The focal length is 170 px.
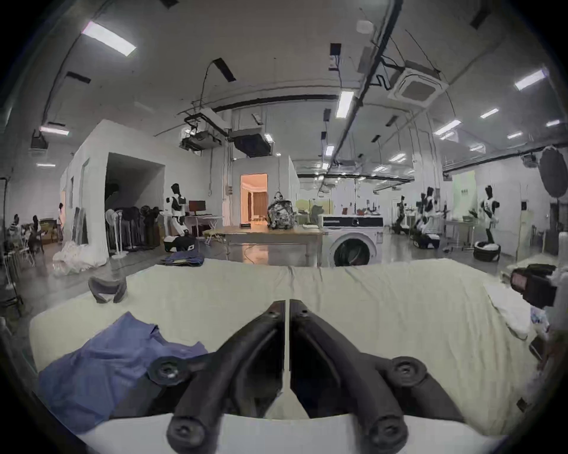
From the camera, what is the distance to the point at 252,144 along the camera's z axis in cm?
525.1

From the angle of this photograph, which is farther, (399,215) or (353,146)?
(353,146)

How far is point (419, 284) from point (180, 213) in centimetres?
409.4

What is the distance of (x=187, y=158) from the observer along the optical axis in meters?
4.893

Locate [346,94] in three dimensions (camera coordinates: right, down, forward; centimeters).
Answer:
(132.6, -284.9, 271.1)

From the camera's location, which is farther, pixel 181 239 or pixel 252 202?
pixel 252 202

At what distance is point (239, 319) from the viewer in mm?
449

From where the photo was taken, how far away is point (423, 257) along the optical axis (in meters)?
2.732

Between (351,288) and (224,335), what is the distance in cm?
51.9

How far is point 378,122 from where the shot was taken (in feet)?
20.026

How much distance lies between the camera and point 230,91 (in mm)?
4130

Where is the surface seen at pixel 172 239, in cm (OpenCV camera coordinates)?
(-242.4, 26.8, 312.5)

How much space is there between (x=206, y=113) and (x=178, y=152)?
1.969m

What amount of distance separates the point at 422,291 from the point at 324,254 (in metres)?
0.993

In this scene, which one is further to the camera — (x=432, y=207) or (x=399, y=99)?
(x=432, y=207)

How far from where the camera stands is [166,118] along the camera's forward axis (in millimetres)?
4273

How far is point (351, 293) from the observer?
599 millimetres

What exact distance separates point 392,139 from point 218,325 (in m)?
9.099

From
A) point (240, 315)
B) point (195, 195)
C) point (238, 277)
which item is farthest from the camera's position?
point (195, 195)

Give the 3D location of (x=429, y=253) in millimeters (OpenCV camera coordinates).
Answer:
(3379, 599, 2947)

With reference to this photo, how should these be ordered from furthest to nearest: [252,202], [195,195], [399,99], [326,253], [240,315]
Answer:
[252,202] > [195,195] > [399,99] > [326,253] > [240,315]

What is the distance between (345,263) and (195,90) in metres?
6.480

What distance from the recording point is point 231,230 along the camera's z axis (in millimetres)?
1428
